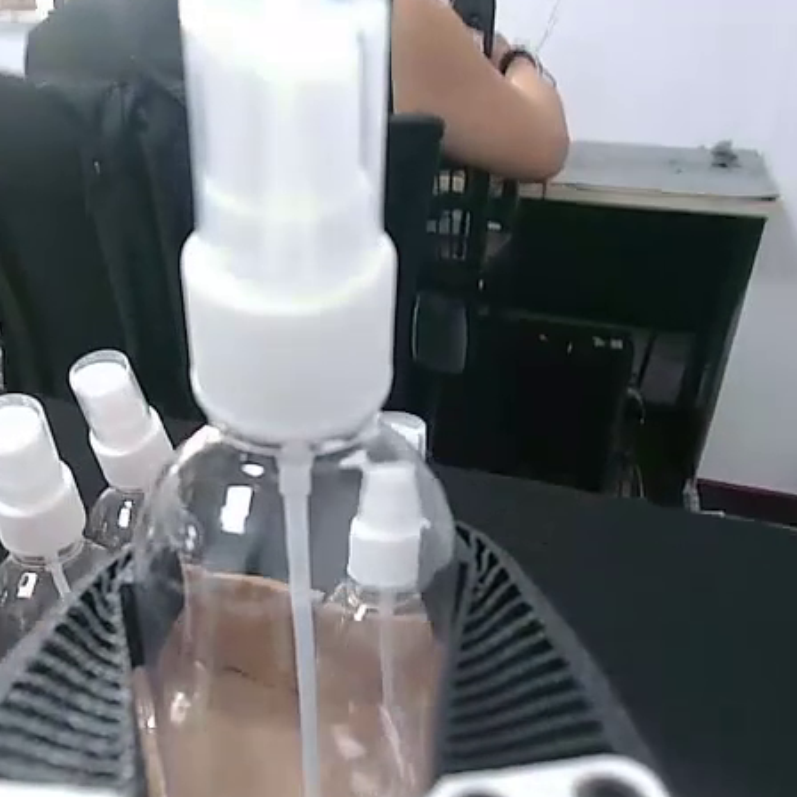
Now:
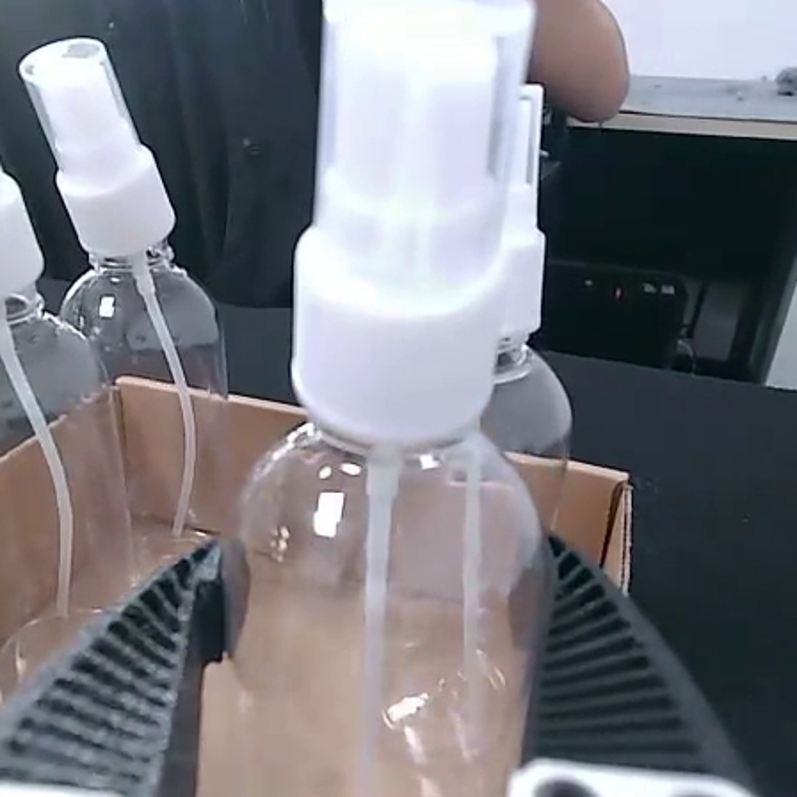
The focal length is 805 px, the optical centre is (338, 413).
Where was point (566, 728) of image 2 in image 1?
on the gripper
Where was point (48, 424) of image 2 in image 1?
hidden
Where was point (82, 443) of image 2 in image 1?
hidden
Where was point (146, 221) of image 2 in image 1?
[152, 458]
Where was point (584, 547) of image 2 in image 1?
hidden
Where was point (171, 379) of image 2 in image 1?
hidden
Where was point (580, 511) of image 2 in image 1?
hidden
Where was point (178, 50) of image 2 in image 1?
[159, 183]
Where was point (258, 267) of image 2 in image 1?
hidden
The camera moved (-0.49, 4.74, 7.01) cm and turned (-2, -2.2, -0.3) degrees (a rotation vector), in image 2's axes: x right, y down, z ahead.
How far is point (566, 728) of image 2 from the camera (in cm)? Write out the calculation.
Same point in image 1: it moves with the camera, so can't triangulate
Depth ≈ 8.6 cm
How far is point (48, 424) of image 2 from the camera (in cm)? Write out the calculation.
Same point in image 1: hidden, so can't triangulate
Depth ≈ 16.6 cm
